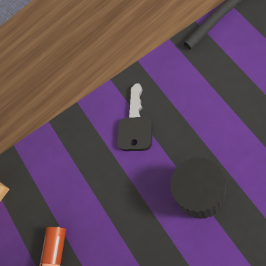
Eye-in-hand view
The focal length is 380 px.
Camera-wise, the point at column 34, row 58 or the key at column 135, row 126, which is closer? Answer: key at column 135, row 126
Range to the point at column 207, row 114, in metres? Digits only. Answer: 0.224
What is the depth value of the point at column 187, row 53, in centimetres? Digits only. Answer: 24.2
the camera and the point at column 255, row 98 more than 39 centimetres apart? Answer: Nope.
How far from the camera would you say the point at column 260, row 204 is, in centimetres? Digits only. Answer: 19.9
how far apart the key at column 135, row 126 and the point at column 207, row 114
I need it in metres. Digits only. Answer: 0.044
